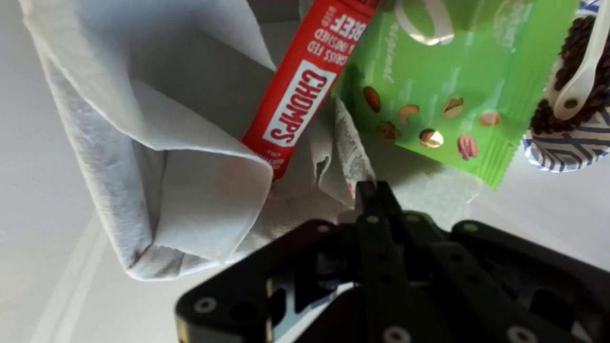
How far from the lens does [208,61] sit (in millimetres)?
195

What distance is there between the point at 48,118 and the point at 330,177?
0.170 m

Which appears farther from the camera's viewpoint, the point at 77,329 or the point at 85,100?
the point at 77,329

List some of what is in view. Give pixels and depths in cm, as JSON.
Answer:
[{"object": "thin whitish sachet", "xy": [351, 148], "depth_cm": 17.5}, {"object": "green nut packet", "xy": [443, 90], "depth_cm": 15.9}]

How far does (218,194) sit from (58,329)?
0.197 meters

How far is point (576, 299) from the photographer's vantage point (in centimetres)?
9.4

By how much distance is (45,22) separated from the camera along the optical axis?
109 mm

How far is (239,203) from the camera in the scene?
0.570 feet

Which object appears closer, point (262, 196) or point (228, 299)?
point (228, 299)

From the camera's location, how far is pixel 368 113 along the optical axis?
0.623 ft

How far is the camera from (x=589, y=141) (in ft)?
1.021

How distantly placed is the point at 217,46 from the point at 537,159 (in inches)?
10.25

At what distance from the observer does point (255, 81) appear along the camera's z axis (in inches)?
7.87

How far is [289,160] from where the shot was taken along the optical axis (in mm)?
197

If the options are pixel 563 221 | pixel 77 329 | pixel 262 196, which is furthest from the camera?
pixel 563 221

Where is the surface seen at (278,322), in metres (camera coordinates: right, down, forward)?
(-0.008, 0.044, 0.101)

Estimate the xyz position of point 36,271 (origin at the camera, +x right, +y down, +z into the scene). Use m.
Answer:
(-0.185, 0.068, 0.241)

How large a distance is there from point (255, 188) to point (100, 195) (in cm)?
6.7
